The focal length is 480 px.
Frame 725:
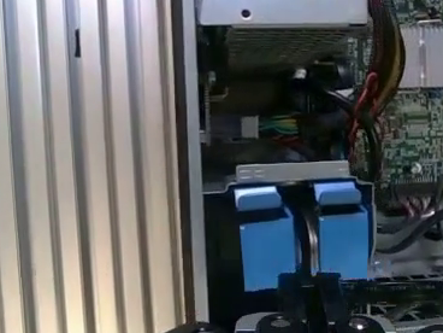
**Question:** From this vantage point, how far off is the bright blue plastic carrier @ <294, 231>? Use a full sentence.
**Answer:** The camera sees the bright blue plastic carrier @ <294, 231> at a depth of 18.7 cm.

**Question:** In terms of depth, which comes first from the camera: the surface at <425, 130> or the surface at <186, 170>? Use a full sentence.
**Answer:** In the comparison between the surface at <425, 130> and the surface at <186, 170>, the closer to the camera is the surface at <186, 170>.

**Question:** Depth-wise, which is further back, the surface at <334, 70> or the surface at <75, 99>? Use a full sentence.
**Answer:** Between the surface at <75, 99> and the surface at <334, 70>, the one that lies farther from the camera is the surface at <75, 99>.

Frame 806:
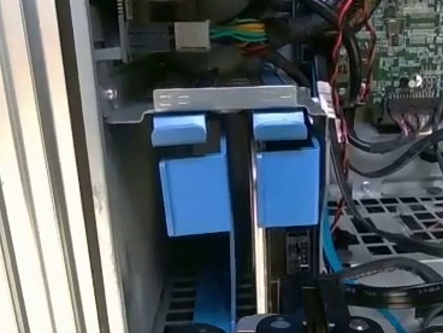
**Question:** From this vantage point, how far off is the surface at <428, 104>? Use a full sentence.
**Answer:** The distance from the camera to the surface at <428, 104> comes out to 27.8 cm.

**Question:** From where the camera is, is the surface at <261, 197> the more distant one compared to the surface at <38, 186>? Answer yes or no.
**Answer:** no

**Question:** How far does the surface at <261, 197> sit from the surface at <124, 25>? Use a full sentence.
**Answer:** The distance separating the surface at <124, 25> and the surface at <261, 197> is roughly 7.1 cm.

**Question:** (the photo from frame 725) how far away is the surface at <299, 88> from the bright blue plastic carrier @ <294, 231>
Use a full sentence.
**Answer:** Measured point to point, the bright blue plastic carrier @ <294, 231> and the surface at <299, 88> are 12.8 cm apart.

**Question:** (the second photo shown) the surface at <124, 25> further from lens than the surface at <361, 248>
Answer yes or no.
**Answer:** no

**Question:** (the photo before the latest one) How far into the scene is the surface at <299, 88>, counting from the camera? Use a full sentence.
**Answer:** The surface at <299, 88> lies at roughly 29.1 cm from the camera.

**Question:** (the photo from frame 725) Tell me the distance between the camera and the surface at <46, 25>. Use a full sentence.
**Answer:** The surface at <46, 25> has a depth from the camera of 33.1 cm.

